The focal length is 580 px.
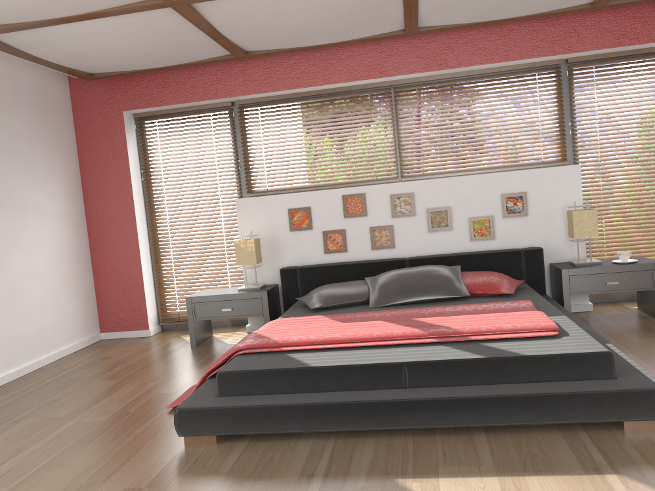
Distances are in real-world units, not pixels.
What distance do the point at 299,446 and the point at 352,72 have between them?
3385mm

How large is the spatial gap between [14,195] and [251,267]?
1923 mm

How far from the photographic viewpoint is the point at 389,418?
2583 millimetres

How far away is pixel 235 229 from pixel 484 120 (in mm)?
2459

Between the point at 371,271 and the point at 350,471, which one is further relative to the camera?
the point at 371,271

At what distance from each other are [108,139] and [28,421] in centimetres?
287

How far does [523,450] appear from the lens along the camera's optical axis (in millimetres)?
2380

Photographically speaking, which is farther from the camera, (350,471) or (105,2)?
(105,2)

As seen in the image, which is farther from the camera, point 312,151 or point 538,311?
point 312,151

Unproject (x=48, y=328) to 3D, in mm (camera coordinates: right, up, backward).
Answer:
(-2302, -689, -4808)

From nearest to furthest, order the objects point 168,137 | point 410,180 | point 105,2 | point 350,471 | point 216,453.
1. point 350,471
2. point 216,453
3. point 105,2
4. point 410,180
5. point 168,137

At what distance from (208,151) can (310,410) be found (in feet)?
11.1

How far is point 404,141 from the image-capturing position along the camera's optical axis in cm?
521

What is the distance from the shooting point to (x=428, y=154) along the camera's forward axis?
16.8 feet

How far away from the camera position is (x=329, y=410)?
2625 mm

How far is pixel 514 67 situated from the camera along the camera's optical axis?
4940 mm

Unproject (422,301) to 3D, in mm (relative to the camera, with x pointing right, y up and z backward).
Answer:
(675, -394, -4110)

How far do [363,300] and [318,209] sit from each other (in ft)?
3.60

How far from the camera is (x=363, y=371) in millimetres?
2743

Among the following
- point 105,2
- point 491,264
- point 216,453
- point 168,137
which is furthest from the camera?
point 168,137

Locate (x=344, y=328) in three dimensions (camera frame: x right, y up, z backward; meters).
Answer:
(0.10, -0.47, -3.34)

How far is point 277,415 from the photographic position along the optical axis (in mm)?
2662

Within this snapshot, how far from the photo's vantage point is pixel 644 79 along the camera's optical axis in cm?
481
